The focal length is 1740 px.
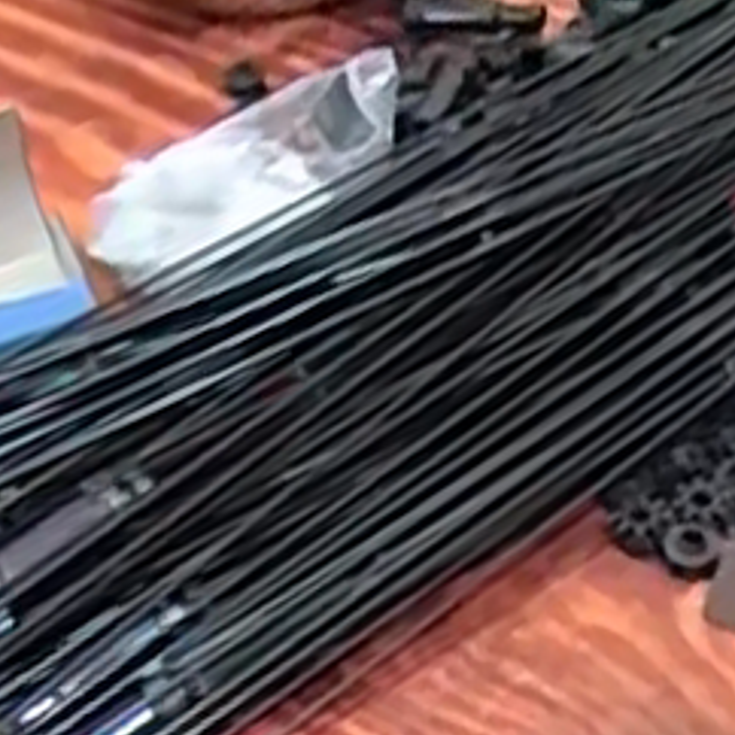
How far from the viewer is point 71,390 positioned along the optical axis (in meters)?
0.61

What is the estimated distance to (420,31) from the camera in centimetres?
83.8

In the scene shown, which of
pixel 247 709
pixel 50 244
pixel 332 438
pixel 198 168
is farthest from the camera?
pixel 50 244

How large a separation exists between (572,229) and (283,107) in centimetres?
12.8

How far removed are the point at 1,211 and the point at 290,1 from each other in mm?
214

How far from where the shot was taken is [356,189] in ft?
2.28

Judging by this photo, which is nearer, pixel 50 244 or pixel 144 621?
pixel 144 621

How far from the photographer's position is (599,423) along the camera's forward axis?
60.2cm

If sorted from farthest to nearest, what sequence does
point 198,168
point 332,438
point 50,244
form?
point 50,244 → point 198,168 → point 332,438

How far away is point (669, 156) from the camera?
67.3 cm

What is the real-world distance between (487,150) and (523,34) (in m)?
0.16

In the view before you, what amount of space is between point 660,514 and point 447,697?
0.10m

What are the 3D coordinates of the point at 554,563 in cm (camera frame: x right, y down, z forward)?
(6.3, 6.6, 58.2)

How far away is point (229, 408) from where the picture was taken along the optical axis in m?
0.60

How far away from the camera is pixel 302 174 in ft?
2.27

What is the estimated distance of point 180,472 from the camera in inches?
22.50

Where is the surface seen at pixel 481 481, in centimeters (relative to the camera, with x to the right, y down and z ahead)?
(3.9, 3.9, 59.4)

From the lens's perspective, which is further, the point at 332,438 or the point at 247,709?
the point at 332,438

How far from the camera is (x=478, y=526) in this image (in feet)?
1.92

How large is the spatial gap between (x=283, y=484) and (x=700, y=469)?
0.14 metres

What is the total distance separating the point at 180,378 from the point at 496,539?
0.12 meters

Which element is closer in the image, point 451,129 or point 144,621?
point 144,621

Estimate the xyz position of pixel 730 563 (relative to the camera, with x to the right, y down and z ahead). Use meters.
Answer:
(0.119, 0.064, 0.565)
